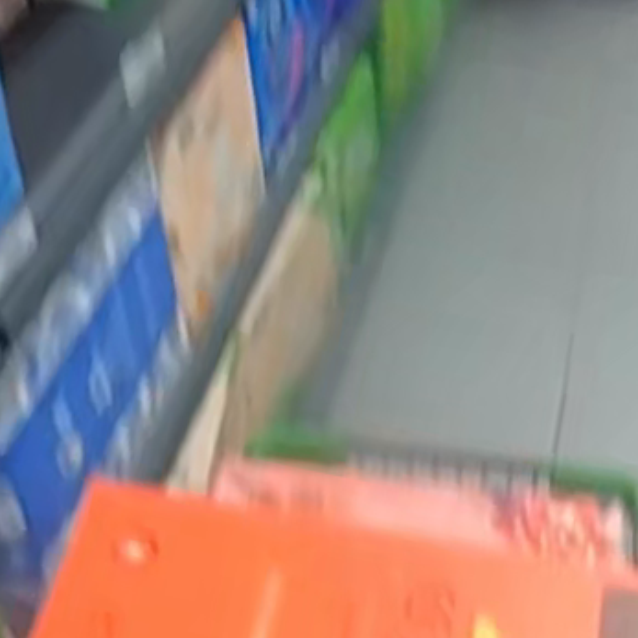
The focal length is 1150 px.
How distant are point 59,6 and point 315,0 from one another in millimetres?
621

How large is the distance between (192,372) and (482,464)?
1.770ft

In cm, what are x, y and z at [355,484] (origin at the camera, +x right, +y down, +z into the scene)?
(2.8, 12.6, 87.1)

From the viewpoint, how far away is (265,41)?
157.5cm

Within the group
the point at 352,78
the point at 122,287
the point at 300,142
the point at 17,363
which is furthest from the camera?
the point at 352,78

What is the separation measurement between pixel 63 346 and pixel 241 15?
22.58 inches

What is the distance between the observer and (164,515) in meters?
0.646

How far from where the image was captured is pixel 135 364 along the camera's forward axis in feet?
4.080

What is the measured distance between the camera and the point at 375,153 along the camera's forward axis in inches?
91.23

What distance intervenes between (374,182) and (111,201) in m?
1.233

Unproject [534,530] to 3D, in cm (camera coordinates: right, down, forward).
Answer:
(15.9, 15.6, 83.2)

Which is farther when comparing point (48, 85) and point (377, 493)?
point (48, 85)

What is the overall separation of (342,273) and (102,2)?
0.867 meters

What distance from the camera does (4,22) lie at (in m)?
1.286

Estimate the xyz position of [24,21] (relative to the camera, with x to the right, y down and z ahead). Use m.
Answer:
(-0.315, -0.318, 1.296)

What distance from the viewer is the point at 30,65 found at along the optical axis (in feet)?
4.297

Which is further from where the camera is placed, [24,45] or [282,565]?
[24,45]

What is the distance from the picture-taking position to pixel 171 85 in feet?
4.116

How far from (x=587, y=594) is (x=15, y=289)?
0.543m

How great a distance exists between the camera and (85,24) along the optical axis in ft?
4.302

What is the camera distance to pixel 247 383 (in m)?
1.725

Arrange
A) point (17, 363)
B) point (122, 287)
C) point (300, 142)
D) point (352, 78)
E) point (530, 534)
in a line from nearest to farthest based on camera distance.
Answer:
1. point (530, 534)
2. point (17, 363)
3. point (122, 287)
4. point (300, 142)
5. point (352, 78)
